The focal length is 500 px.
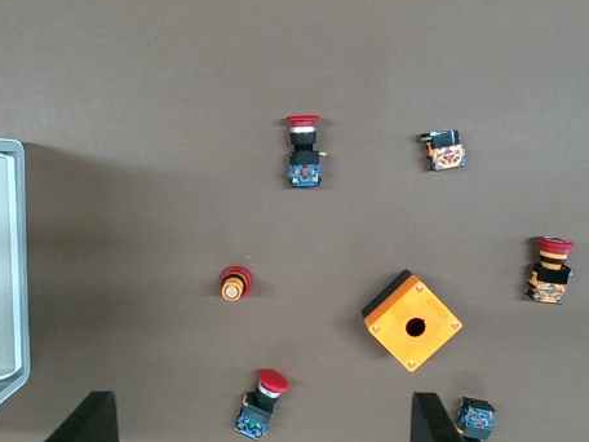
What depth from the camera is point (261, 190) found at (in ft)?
1.892

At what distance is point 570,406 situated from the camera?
0.610m

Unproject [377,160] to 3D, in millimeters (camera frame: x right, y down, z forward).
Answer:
(95, -68, 573)

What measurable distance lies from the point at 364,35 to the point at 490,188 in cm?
22.5

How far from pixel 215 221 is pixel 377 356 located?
0.831 ft

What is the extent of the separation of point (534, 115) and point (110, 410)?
562 millimetres

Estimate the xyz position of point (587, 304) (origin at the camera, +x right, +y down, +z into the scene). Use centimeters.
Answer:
(35.7, 10.1, 59.5)

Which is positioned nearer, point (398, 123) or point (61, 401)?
point (398, 123)

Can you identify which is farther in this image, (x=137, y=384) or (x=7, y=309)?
(x=137, y=384)

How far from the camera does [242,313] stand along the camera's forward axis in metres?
0.594

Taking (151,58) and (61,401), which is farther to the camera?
(61,401)

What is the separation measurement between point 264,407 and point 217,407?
6.4cm

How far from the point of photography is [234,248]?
58.4cm

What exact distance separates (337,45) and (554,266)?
0.351 metres

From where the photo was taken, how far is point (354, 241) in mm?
584

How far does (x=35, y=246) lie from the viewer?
583 millimetres

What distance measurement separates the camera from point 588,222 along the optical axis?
583 millimetres

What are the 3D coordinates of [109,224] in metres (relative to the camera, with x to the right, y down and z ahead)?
(-0.213, 0.004, 0.580)

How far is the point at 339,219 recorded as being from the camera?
0.581 meters

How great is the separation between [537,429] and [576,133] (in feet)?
1.206

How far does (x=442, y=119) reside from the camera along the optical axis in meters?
0.568
